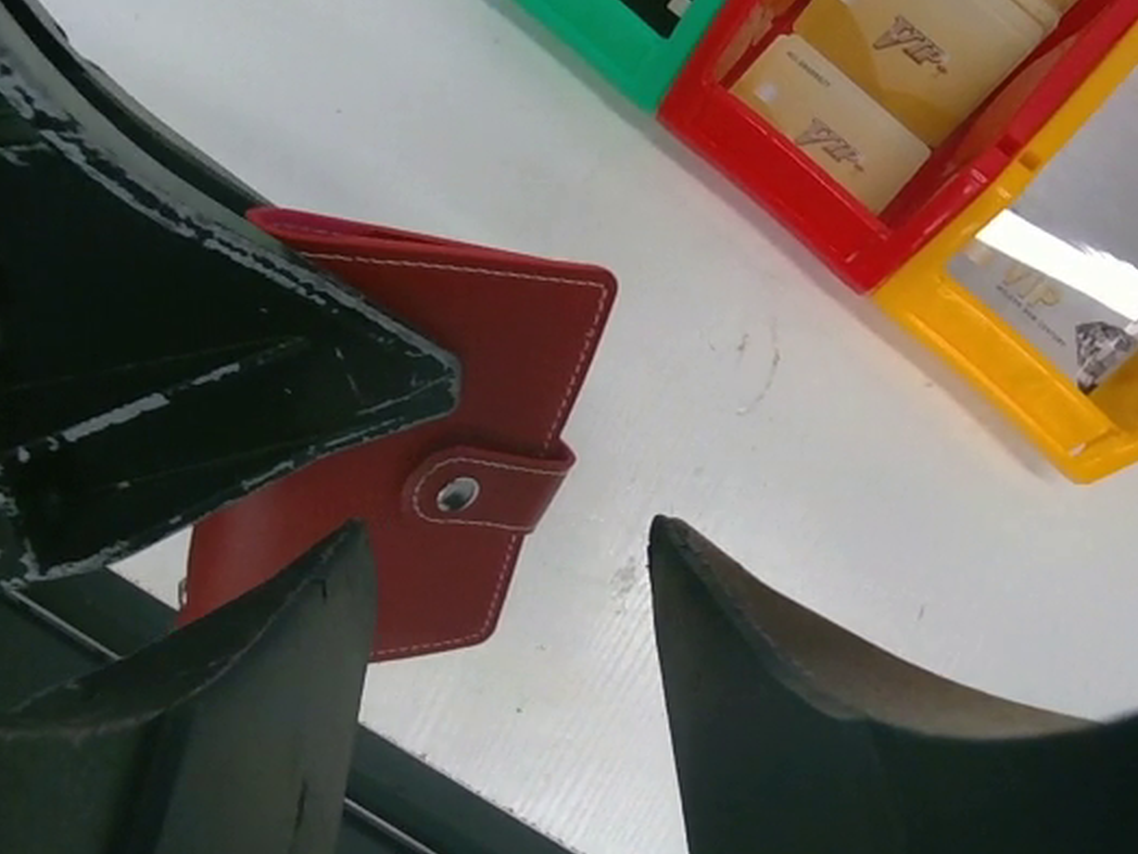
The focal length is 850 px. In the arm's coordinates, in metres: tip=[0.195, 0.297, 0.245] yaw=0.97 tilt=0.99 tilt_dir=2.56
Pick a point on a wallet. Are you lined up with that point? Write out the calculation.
Wallet: at (446, 492)
Where the gripper would land if it went straight down: (521, 536)
Gap right in the image ~ -0.015 m
Gap up in the image ~ 0.010 m
Image right, in the arm's axes = (cos(yaw), sin(yaw)) = (cos(0.97), sin(0.97)) = (0.565, 0.825)
Image up, in the arm's axes = (-sin(yaw), cos(yaw)) = (-0.825, 0.565)
Move = gap right * image right + gap up * image up = -0.015 * (0.565, 0.825) + 0.010 * (-0.825, 0.565) = (-0.017, -0.007) m
New position = tip + move = (0.195, 0.297) + (-0.017, -0.007) = (0.178, 0.290) m
Length of the move = sqrt((-0.017)**2 + (-0.007)**2) = 0.018 m
Lined up (within 0.02 m)? 0.018 < 0.02, so yes
